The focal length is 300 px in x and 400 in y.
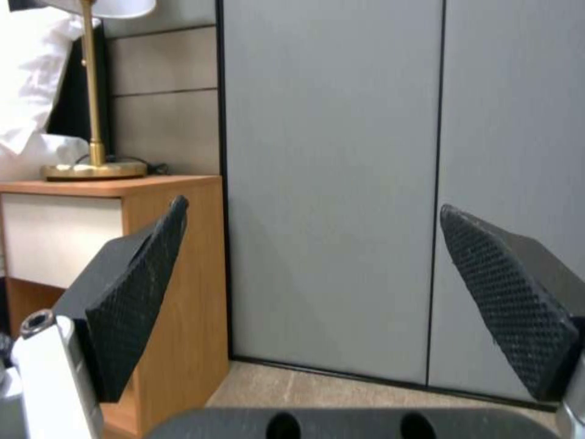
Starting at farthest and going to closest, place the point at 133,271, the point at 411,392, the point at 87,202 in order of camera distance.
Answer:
the point at 411,392 > the point at 87,202 > the point at 133,271

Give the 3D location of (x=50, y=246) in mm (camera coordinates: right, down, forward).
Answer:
(-484, 40, 586)

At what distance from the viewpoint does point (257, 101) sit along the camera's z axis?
0.795 meters

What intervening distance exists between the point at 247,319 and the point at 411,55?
0.691 meters

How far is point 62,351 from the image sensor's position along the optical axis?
0.211 feet

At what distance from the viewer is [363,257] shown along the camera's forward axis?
30.67 inches

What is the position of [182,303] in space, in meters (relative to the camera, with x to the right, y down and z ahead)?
(-0.245, 0.141, 0.659)

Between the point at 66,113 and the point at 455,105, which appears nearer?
the point at 455,105

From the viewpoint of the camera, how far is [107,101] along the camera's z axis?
0.897 meters

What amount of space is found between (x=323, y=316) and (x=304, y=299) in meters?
0.065

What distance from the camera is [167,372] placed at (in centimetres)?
62.5

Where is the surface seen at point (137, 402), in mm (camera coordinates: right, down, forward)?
(-295, 262, 559)

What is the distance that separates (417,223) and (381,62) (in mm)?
308

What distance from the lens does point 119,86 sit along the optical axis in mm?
886

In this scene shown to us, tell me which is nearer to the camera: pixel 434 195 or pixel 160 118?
pixel 434 195

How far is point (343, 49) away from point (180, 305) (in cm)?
59.5

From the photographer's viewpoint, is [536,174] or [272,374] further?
[272,374]

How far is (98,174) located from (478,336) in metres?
0.942

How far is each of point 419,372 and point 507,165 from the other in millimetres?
441

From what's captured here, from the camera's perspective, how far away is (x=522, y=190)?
669 millimetres

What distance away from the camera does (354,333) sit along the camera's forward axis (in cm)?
81.2

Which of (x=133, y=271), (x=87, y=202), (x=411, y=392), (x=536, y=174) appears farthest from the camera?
(x=411, y=392)

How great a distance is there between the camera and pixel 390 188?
2.428 ft
